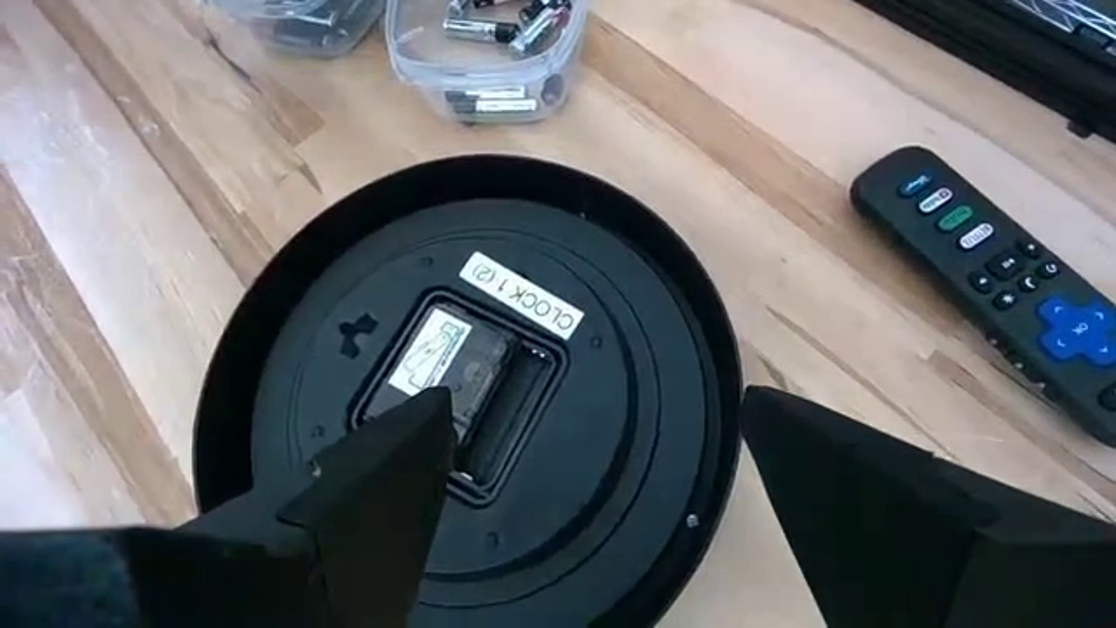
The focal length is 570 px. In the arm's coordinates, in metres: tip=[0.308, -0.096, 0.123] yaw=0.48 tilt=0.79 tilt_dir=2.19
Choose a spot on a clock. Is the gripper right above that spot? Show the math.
Clock: pixel (281, 368)
Where the gripper would land: (621, 478)
Offset right in the picture: about -0.129 m
Offset up in the picture: about 0.043 m
Picture right, in the arm's axes = (cos(yaw), sin(yaw)) = (cos(0.48), sin(0.48)) = (0.887, 0.462)
Picture up, in the arm's axes = (-sin(yaw), cos(yaw)) = (-0.462, 0.887)
Move = offset right * picture right + offset up * picture up = -0.129 * (0.887, 0.462) + 0.043 * (-0.462, 0.887) = (-0.134, -0.021) m
Goal = tip + move = (0.308, -0.096) + (-0.134, -0.021) = (0.174, -0.117) m
Length of the move = sqrt((-0.134)^2 + (-0.021)^2) = 0.136 m
Lined up (within 0.02 m)? 0.136 >= 0.02, so no
